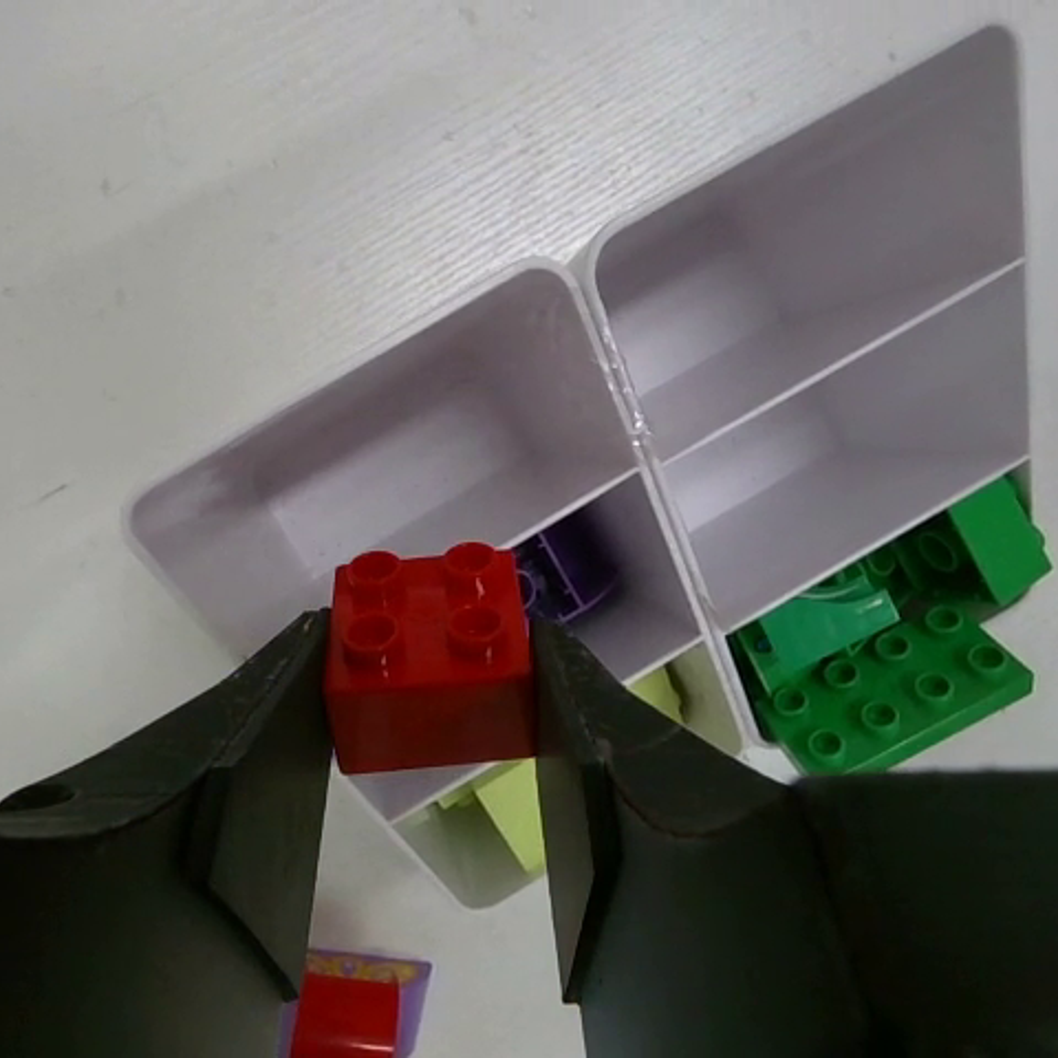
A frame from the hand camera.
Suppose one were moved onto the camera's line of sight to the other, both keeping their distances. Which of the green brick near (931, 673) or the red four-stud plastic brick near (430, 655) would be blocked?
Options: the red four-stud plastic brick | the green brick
the green brick
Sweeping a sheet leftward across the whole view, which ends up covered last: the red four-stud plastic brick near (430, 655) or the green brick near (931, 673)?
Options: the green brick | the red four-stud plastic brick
the red four-stud plastic brick
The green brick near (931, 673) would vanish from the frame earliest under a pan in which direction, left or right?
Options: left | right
left
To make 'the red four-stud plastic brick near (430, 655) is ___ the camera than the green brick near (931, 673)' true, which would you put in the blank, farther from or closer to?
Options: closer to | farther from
closer to
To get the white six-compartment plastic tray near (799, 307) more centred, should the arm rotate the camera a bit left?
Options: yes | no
no
